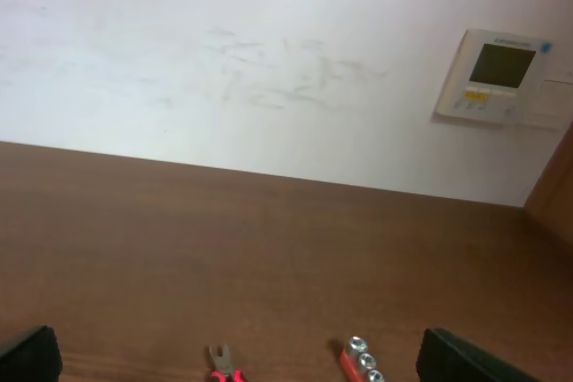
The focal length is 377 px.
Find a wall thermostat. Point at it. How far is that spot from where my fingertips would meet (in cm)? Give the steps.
Where the fingertips would meet: pixel (233, 345), depth: about 9.5 cm
Wall thermostat: pixel (505, 75), depth: about 57.4 cm
Forward = object depth - fingertip depth = 57.4 - 9.5 = 47.9 cm
Right of the fingertips: about 41.7 cm
Down from the fingertips: about -23.8 cm
Distance = sqrt(forward^2 + right^2 + down^2) = sqrt(47.9^2 + 41.7^2 + (-23.8)^2) = 67.8 cm
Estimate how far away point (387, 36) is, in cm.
54.5
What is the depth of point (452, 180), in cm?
65.7
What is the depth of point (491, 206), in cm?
66.3
